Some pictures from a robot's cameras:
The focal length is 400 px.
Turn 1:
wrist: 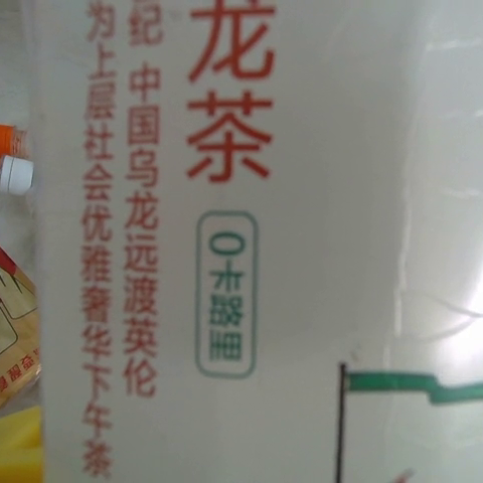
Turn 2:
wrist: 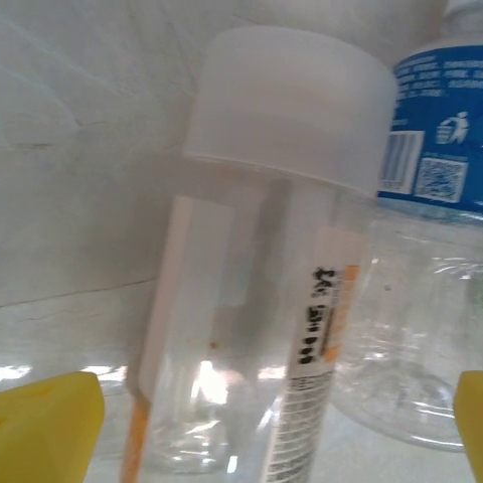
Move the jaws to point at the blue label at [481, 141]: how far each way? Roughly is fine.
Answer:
Right 57 mm; up 50 mm
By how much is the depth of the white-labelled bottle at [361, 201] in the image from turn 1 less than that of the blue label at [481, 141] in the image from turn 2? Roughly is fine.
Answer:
61 mm
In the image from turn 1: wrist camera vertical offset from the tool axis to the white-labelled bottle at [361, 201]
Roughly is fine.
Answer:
Up 56 mm
